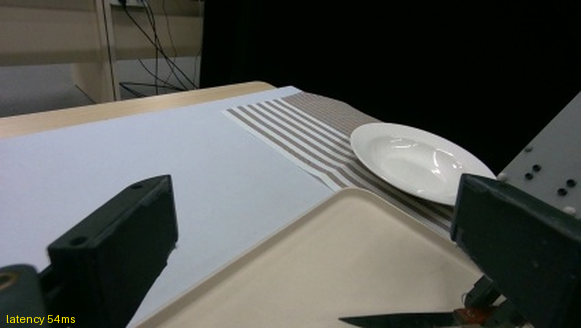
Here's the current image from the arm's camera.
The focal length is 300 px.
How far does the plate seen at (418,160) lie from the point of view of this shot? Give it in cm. 46.2 centimeters
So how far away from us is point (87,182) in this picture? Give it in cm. 30.9 centimeters
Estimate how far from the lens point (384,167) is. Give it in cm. 43.4 centimeters
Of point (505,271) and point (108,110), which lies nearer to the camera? point (505,271)
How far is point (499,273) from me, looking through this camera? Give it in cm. 7.8 centimeters
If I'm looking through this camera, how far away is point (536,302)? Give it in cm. 6.7 centimeters
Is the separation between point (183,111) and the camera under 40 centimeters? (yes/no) no
